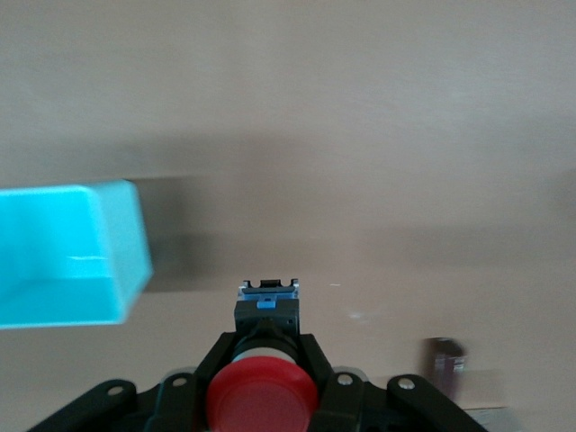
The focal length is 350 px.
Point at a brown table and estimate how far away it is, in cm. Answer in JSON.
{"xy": [378, 135], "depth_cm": 29.2}
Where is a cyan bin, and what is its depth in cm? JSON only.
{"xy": [67, 253], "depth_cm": 33.1}
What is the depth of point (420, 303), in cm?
33.3
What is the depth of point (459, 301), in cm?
33.1
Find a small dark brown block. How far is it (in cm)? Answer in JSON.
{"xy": [444, 361], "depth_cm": 32.5}
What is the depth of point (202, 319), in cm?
34.6
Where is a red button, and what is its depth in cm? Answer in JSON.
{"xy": [262, 394], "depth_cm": 11.2}
